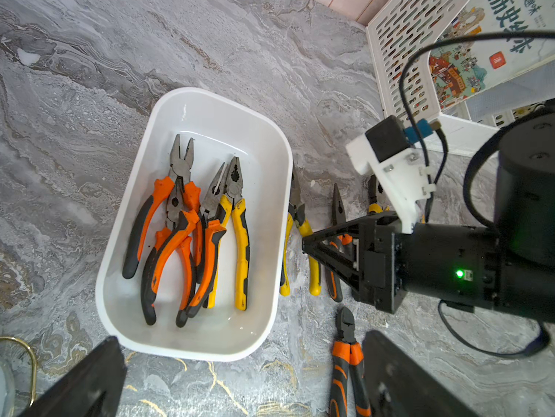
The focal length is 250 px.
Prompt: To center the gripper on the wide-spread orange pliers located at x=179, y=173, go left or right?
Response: left

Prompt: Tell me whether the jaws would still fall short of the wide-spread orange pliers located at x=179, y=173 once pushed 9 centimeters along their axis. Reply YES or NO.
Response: YES

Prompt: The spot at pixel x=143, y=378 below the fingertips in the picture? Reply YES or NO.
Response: YES

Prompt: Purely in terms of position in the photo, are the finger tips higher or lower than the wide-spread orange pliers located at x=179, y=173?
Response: lower

